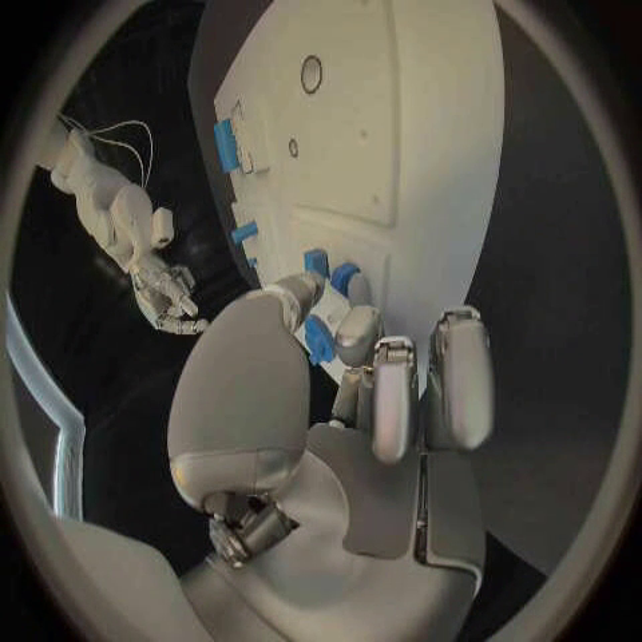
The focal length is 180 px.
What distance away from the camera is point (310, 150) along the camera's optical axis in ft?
0.378

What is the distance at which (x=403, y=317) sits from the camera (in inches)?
5.15

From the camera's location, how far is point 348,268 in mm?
138

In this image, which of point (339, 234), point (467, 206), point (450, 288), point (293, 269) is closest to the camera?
point (467, 206)

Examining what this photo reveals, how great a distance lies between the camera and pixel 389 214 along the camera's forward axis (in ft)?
0.327

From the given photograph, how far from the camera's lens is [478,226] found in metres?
0.068

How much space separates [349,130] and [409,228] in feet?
0.201

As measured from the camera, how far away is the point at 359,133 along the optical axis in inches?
3.34

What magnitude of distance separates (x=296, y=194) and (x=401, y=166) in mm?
101

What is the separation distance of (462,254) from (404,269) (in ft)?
0.128

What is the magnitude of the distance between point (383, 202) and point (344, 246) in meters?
0.049

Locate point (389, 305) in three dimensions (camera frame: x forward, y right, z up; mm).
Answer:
(136, 51, 10)

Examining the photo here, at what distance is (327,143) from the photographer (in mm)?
103

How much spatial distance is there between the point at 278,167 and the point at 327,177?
7.0 centimetres

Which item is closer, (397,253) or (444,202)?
(444,202)

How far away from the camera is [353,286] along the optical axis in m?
0.131

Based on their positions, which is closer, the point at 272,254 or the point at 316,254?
the point at 316,254

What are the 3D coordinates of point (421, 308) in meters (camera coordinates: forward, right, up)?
(0.115, 0.068, 0.007)

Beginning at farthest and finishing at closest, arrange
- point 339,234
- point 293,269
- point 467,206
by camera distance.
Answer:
point 293,269 → point 339,234 → point 467,206

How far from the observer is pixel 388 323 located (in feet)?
0.474

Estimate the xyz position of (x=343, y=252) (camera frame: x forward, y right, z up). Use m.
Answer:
(0.146, 0.016, 0.045)

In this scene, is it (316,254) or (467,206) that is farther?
(316,254)

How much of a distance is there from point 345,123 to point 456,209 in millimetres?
77
